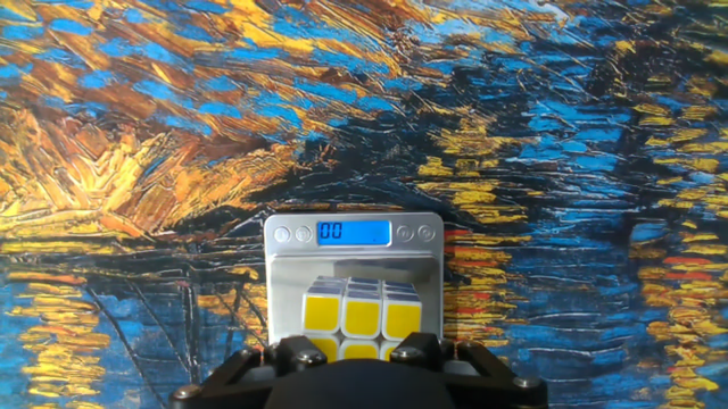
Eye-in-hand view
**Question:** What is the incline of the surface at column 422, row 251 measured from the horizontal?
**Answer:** 7°

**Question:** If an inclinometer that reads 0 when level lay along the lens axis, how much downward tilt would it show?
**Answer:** 81°

